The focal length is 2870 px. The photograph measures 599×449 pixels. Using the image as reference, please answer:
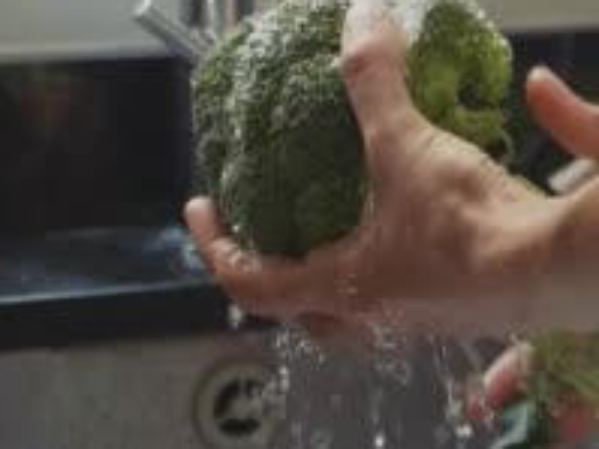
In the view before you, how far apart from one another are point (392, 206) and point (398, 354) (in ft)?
1.37

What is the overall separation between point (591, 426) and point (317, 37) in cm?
23

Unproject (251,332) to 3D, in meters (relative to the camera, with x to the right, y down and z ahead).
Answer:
(-0.03, 0.06, 1.64)

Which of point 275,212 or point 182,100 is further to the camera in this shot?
point 182,100

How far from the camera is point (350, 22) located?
3.68ft

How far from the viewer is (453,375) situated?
1632 mm

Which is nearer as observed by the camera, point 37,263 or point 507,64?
point 507,64

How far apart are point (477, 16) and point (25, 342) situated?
478 mm

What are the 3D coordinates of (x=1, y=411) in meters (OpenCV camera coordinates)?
(-0.16, 0.10, 1.56)

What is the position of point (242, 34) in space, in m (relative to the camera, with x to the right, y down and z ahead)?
(-0.02, -0.08, 1.22)

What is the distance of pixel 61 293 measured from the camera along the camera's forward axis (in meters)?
1.59

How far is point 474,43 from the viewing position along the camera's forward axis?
1175 millimetres

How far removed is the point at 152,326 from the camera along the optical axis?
1.62 meters

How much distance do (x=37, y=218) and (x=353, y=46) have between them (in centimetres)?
68

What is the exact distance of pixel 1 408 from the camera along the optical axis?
1.56 meters

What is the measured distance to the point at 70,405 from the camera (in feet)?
5.20

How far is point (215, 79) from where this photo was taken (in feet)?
4.05

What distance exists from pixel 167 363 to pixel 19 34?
0.23 meters

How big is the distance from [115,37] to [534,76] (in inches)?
25.4

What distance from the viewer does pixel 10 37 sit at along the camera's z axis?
1.70m
